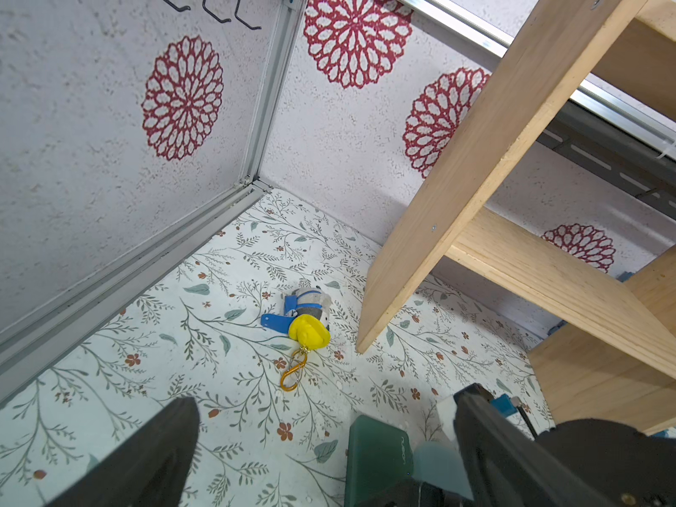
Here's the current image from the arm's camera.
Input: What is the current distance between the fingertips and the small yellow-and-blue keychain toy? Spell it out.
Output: twelve inches
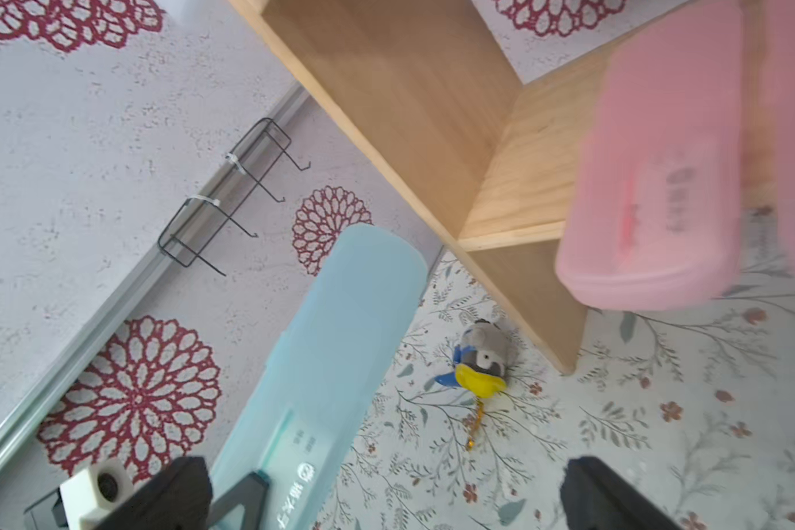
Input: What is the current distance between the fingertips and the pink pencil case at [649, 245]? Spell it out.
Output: six inches
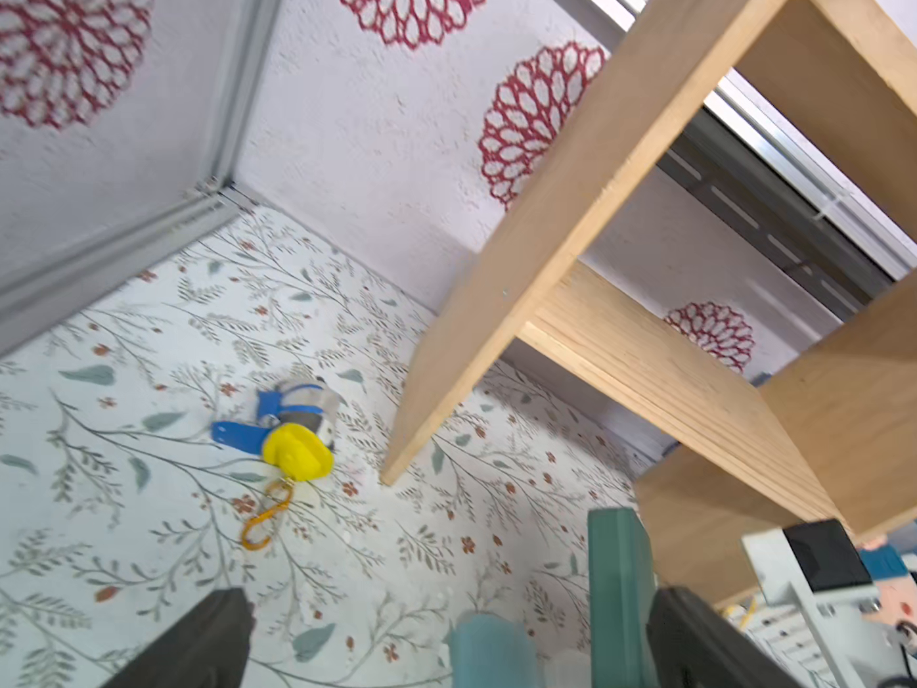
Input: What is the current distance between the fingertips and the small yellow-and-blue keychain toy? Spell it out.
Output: twelve inches
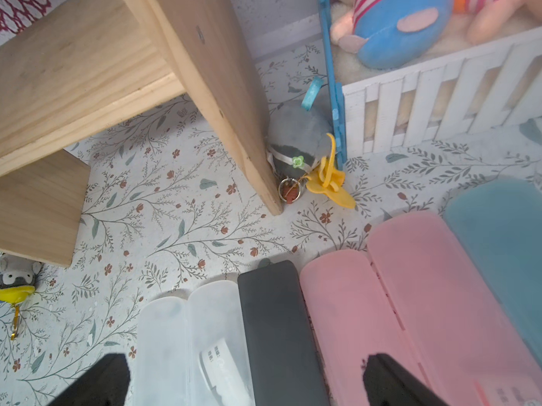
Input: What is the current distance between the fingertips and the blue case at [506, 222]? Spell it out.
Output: eleven inches
